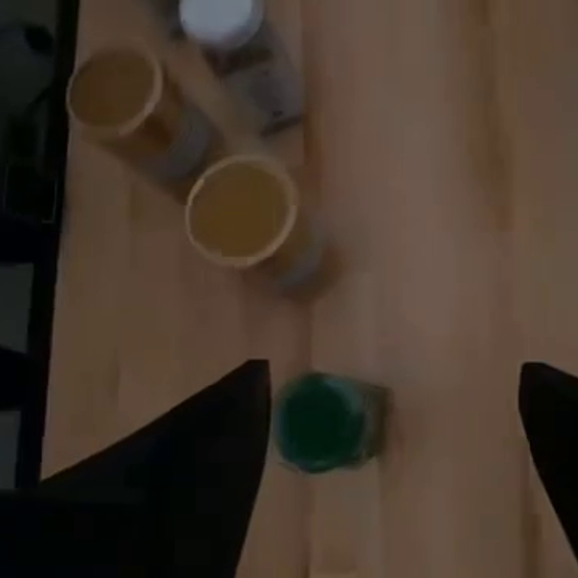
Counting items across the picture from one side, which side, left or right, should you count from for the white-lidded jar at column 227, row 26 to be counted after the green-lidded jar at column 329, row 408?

Right.

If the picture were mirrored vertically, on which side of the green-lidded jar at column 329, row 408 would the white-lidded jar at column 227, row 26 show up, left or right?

Left.

